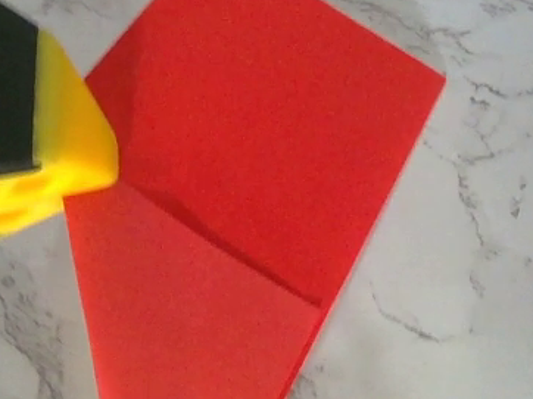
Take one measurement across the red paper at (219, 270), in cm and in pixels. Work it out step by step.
Physical size ≈ 7.8 cm
Edge pixels: (79, 198), (320, 322)
Apparent size = √((320 − 79)² + (322 − 198)²) = 271 px
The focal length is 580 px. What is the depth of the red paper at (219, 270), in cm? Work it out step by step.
Distance from the camera = focal length × physical size ÷ apparent size = 580 × 7.8 ÷ 271 = 16.7 cm
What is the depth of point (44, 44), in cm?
13.2
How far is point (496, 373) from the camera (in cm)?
15.8
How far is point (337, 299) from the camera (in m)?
0.177
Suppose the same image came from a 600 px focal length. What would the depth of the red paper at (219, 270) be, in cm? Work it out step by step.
Distance from the camera = focal length × physical size ÷ apparent size = 600 × 7.8 ÷ 271 = 17.3 cm
